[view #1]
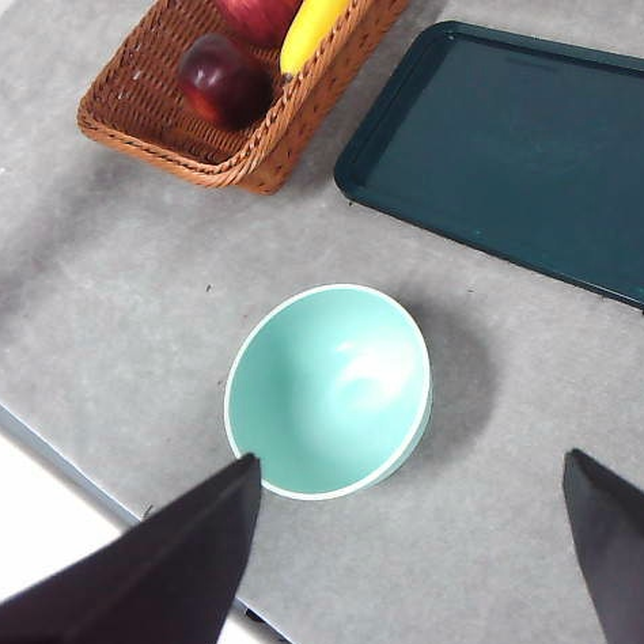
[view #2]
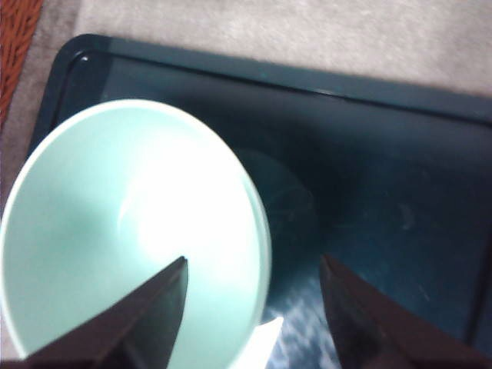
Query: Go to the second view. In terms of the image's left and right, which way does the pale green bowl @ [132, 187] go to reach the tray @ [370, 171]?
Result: Right.
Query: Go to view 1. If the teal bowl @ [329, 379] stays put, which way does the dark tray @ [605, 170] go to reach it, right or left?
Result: Left.
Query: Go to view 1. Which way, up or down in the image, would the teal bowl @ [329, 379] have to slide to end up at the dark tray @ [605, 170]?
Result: Up.
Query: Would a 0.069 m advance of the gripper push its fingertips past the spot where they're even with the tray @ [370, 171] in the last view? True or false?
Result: True.
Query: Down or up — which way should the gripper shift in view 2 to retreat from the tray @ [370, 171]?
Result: Down.
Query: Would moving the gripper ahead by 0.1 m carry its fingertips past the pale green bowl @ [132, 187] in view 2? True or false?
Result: True.
